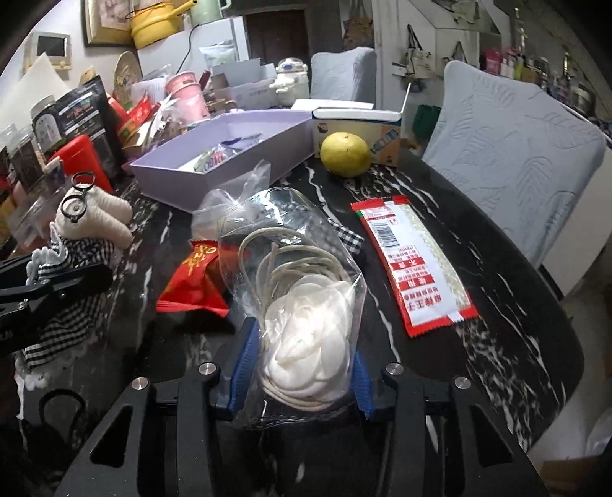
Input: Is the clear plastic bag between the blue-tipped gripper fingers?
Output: Yes, it is.
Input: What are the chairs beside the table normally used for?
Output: Sitting on.
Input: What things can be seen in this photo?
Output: A dark marbled table holds a clear bag with a coiled white cord, packets, a yellow fruit, a purple bin and other clutter, with covered chairs nearby.
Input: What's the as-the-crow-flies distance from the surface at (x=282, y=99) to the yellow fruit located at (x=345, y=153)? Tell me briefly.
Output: Roughly 54.6 cm in a straight line.
